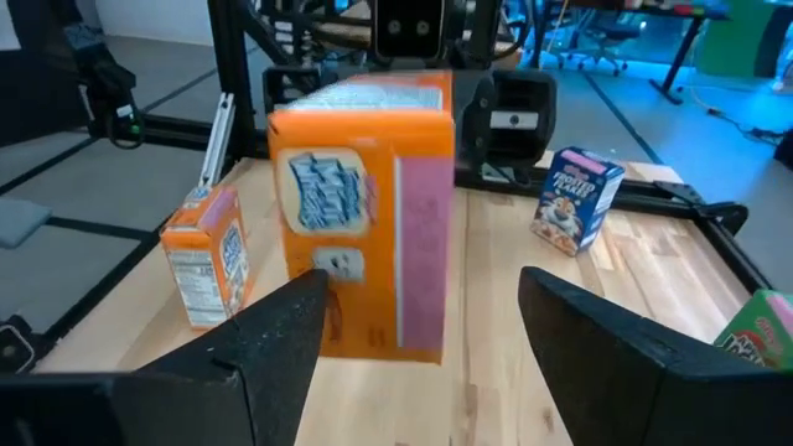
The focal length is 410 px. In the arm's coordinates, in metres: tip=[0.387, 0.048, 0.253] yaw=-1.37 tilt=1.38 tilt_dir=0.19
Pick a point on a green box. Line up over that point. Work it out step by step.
Green box: at (756, 336)
Going straight down, the gripper lands at: (431, 290)
Error right in the picture: about 0.282 m
Error up in the picture: about 0.137 m (measured in the arm's xy plane; from this camera angle, the point appears below the landing spot)
Picture right, in the arm's axes = (cos(yaw), sin(yaw)) = (cos(-1.37), sin(-1.37)) = (0.199, -0.980)
Picture up, in the arm's axes = (-sin(yaw), cos(yaw)) = (0.980, 0.199)
Move = error right * picture right + error up * picture up = 0.282 * (0.199, -0.980) + 0.137 * (0.980, 0.199) = (0.190, -0.249) m
Target = tip + move = (0.387, 0.048) + (0.190, -0.249) = (0.577, -0.201) m
Length of the move = sqrt(0.190^2 + (-0.249)^2) = 0.313 m
Lined up to begin with (within 0.02 m)? 0.313 >= 0.02, so no
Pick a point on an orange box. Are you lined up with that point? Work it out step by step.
Orange box: at (202, 237)
Going straight down, the gripper lands at: (431, 290)
Error right in the picture: about -0.154 m
Error up in the picture: about 0.183 m
Picture right, in the arm's axes = (cos(yaw), sin(yaw)) = (cos(-1.37), sin(-1.37)) = (0.199, -0.980)
Picture up, in the arm's axes = (-sin(yaw), cos(yaw)) = (0.980, 0.199)
Move = error right * picture right + error up * picture up = -0.154 * (0.199, -0.980) + 0.183 * (0.980, 0.199) = (0.149, 0.187) m
Target = tip + move = (0.387, 0.048) + (0.149, 0.187) = (0.536, 0.235) m
Length of the move = sqrt(0.149^2 + 0.187^2) = 0.239 m
Lined up (within 0.02 m)? 0.239 >= 0.02, so no
